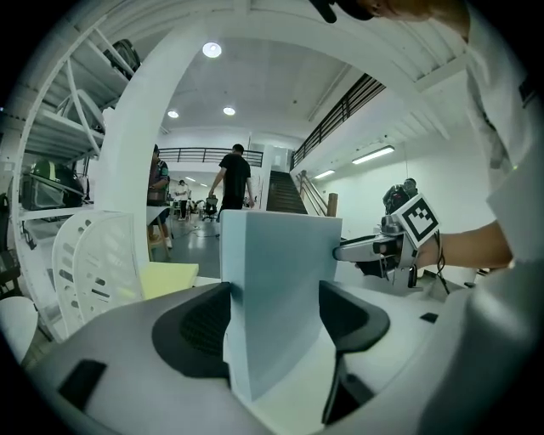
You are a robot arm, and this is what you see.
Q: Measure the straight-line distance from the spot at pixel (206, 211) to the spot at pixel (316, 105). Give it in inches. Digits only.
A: 273.7
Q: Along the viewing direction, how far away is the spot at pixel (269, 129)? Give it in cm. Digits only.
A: 584.1
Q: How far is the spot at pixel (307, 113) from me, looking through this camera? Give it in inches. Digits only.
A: 205.2
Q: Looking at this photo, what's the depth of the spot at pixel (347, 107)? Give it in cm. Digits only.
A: 215.0
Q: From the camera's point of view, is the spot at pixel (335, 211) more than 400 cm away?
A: no
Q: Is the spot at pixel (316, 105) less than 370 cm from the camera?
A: no
